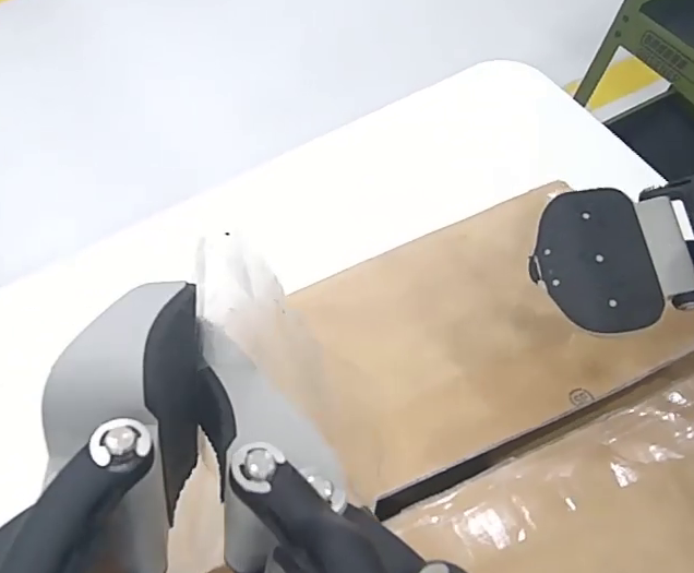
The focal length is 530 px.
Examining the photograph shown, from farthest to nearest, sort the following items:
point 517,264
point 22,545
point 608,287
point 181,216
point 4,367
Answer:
point 181,216, point 4,367, point 517,264, point 608,287, point 22,545

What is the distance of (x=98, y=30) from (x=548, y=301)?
1.786 metres

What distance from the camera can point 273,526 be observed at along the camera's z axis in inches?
3.14

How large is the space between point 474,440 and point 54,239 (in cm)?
123.6

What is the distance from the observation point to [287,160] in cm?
55.9

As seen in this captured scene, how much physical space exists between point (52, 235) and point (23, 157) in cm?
31.1

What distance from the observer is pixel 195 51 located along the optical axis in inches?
61.33

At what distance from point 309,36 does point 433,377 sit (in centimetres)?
155.0

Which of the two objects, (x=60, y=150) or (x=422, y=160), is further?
(x=60, y=150)

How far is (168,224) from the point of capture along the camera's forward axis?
1.682ft

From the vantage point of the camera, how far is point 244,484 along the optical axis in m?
0.083

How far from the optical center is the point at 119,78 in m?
1.491

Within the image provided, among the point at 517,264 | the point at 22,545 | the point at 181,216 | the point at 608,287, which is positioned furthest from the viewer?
the point at 181,216

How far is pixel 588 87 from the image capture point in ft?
3.555

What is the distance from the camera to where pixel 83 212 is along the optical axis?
124.7 centimetres

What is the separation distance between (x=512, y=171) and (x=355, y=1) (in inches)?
53.78

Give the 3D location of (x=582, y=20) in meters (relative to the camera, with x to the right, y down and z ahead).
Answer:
(0.642, -0.740, 1.692)

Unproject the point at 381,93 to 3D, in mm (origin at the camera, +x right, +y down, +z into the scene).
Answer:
(86, -514, 1503)

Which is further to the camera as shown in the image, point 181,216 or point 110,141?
point 110,141

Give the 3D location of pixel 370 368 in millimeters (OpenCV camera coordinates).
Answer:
(12, 42, 281)

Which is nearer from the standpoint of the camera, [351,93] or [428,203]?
[428,203]

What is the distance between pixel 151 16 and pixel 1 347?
1.551 m

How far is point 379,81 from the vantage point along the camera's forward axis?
1526mm
